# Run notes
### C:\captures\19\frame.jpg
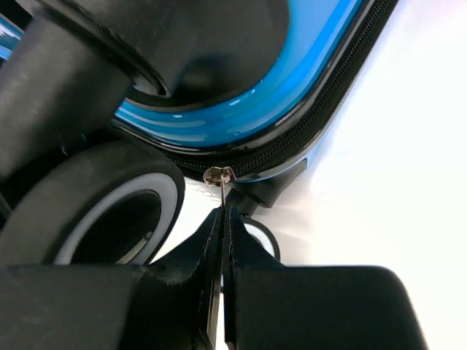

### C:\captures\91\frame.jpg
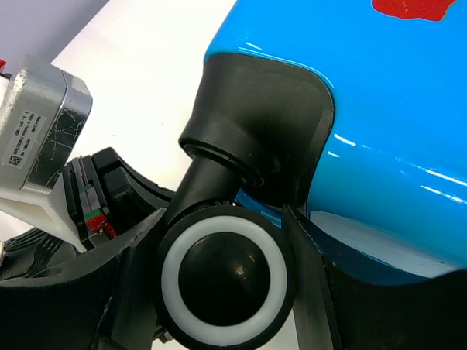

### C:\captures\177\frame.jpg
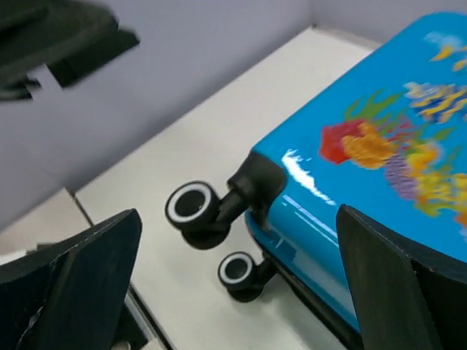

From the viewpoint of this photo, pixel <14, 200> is 670 mm away.
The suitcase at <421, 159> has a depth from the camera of 299 mm.
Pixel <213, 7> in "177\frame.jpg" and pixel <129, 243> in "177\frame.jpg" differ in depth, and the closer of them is pixel <129, 243> in "177\frame.jpg".
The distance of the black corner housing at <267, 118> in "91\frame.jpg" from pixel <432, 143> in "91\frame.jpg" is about 58 mm.
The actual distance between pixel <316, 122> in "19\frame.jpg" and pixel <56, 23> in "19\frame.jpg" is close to 132 mm.
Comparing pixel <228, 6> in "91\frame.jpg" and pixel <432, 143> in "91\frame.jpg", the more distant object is pixel <228, 6> in "91\frame.jpg".
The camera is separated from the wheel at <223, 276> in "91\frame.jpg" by 101 mm.
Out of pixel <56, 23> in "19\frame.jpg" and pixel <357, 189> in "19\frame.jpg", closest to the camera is pixel <56, 23> in "19\frame.jpg".
